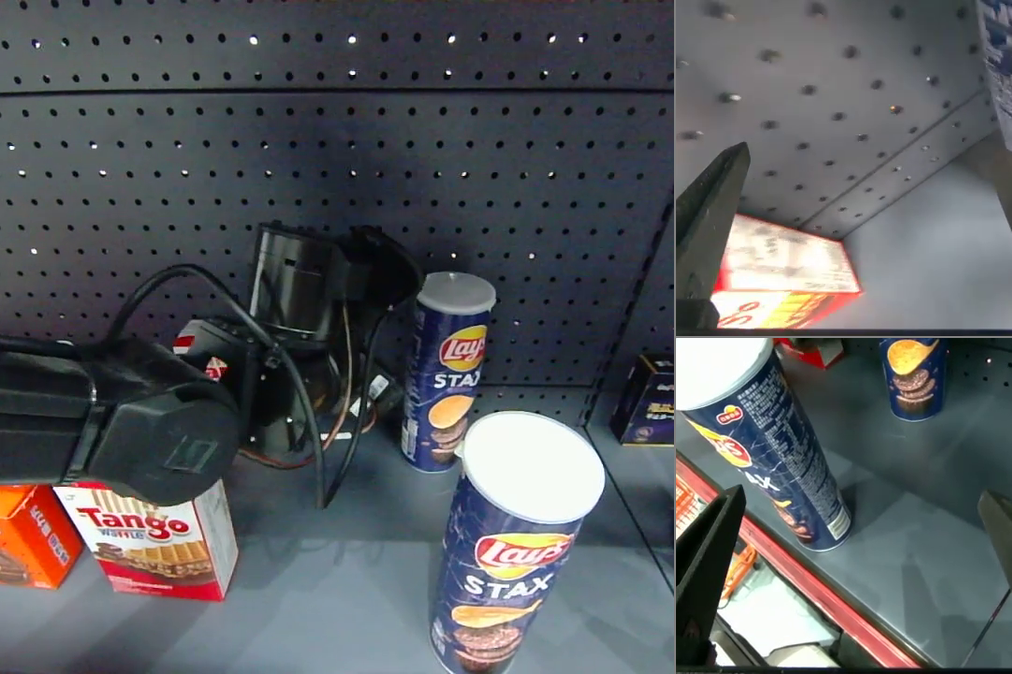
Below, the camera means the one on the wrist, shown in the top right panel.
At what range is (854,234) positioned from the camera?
25.0 centimetres

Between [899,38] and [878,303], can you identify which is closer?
[899,38]

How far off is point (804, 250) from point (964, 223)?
0.363ft

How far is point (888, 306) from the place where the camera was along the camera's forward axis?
0.215m

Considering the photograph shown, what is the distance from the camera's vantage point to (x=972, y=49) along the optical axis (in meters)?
0.159

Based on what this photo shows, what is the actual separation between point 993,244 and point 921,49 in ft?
0.429

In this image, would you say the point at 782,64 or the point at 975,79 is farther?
the point at 975,79

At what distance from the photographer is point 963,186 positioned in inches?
8.61

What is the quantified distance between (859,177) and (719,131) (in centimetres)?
9.7

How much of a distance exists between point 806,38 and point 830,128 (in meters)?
0.051

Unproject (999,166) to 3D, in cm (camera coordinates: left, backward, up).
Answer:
(-5.9, -11.5, 0.0)

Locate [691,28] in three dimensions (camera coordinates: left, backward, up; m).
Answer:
(0.051, -0.102, 0.046)

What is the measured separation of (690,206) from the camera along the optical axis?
0.089 meters

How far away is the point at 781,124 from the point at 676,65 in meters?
0.051

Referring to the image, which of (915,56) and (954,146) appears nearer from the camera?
(915,56)

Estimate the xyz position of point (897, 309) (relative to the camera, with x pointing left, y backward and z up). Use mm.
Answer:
(-37, -211, -98)

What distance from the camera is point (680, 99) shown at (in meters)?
0.118

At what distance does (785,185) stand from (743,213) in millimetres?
31

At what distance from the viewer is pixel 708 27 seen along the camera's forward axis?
10.3cm

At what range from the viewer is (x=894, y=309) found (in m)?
0.212

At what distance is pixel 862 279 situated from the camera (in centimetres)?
23.3
